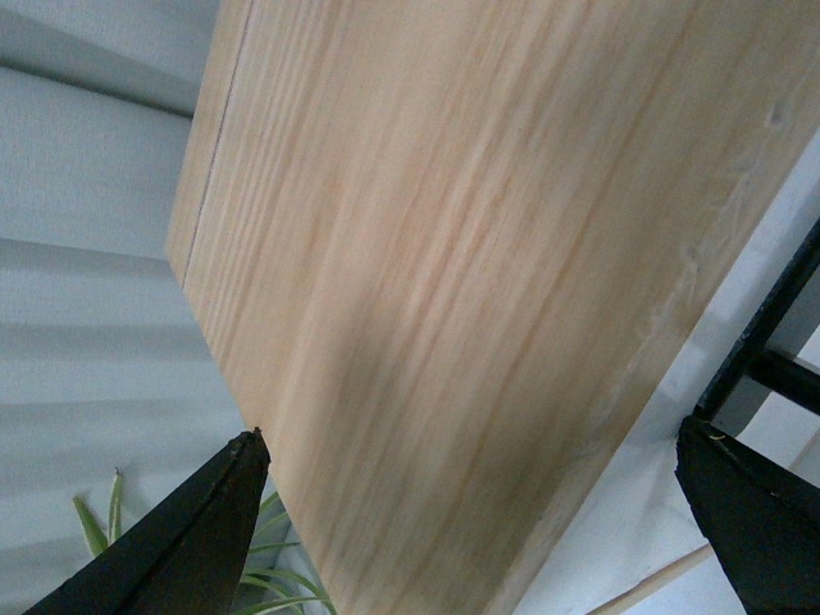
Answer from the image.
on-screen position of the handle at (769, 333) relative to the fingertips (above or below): above
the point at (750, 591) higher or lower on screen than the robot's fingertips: lower
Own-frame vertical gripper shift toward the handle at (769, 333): up
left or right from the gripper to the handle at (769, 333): right
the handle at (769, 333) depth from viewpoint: 92 millimeters
